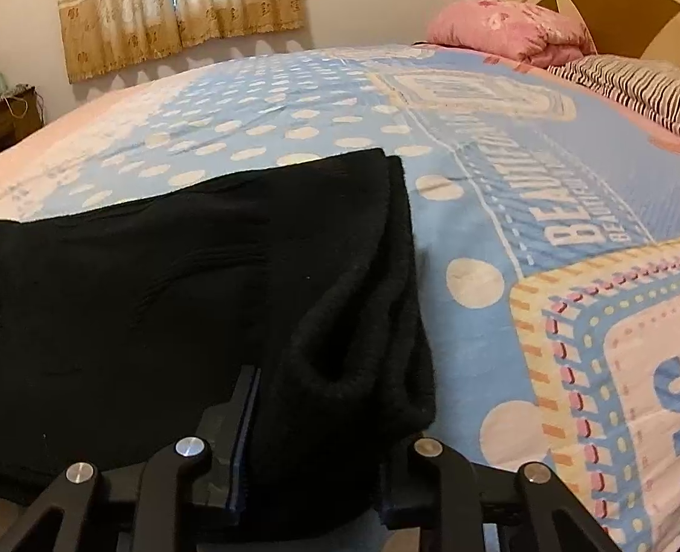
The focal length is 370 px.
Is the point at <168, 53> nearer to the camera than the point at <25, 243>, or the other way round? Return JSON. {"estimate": "point at <25, 243>"}
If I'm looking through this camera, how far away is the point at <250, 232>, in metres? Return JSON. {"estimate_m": 0.155}
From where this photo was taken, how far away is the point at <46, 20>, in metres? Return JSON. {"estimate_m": 1.398}
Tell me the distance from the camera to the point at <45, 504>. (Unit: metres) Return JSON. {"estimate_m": 0.045}
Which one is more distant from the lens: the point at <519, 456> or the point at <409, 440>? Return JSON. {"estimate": "point at <519, 456>"}
